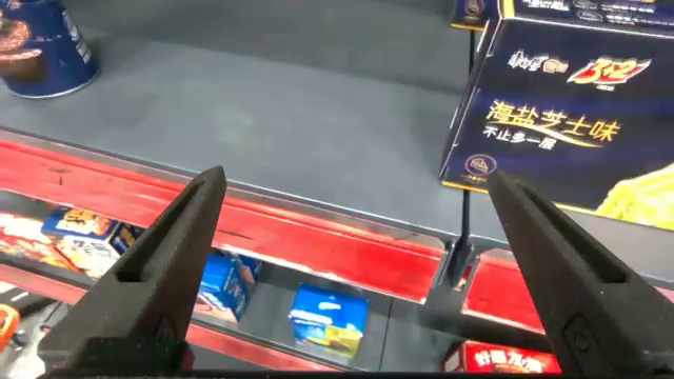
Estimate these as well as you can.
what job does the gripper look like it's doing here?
Probably picking or stocking shelf items
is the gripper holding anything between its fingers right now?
No, there's nothing gripped between the fingers.
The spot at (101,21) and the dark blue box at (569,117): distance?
~416 mm
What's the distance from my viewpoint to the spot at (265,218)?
~226 mm
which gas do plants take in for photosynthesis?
Carbon dioxide
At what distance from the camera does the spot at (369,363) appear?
~544 mm
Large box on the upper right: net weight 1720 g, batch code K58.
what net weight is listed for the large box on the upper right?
The listed net weight is 1720 g.
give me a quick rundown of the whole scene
Two black gripper fingers point toward store-style shelves with grey surfaces and red front edges. The upper shelf has a dark blue cylindrical container on the left and a large dark blue box with Chinese text and "3+2" on the right. Smaller blue, red and white packages sit on the lower shelf.
